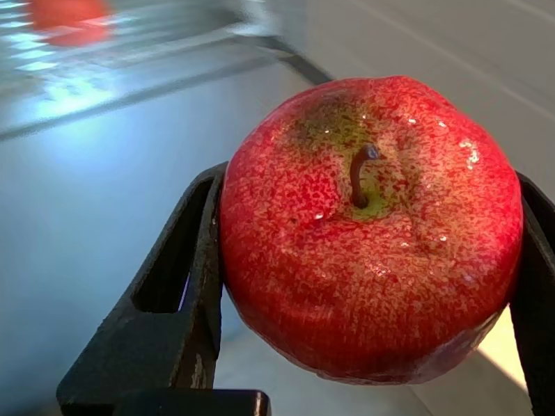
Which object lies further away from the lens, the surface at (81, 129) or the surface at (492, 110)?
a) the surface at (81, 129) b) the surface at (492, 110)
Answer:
a) the surface at (81, 129)
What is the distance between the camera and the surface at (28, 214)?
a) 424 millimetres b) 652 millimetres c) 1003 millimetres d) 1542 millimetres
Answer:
b) 652 millimetres
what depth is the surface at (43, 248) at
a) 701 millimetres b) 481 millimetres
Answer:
a) 701 millimetres
